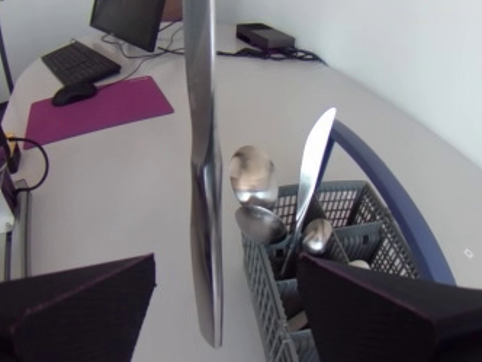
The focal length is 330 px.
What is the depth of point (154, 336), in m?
0.332
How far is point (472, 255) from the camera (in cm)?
41.9
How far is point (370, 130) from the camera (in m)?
0.702
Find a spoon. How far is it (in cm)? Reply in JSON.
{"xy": [262, 224], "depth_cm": 26.0}
